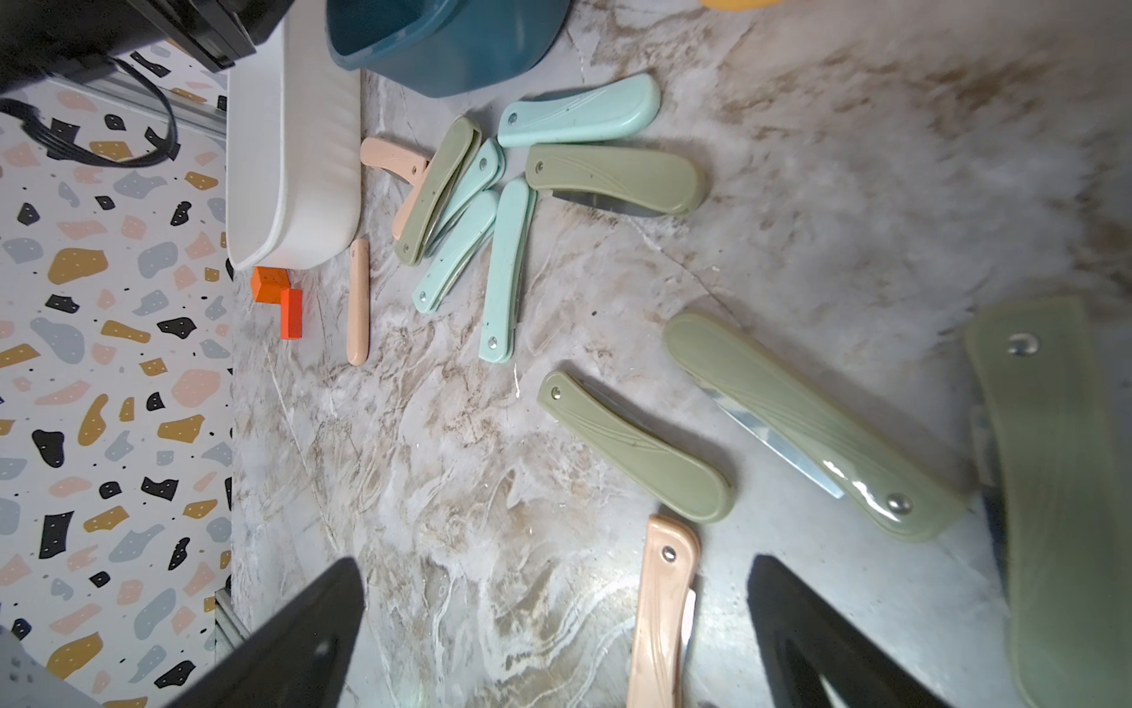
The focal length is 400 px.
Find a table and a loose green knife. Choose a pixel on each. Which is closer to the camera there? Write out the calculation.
Table: at (428, 489), depth ≈ 27.8 cm
Loose green knife: at (636, 456), depth ≈ 16.7 cm
Comparison: 16.7 < 27.8
Answer: loose green knife
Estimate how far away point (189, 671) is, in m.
0.621
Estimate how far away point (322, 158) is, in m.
0.316
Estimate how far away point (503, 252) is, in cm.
22.2
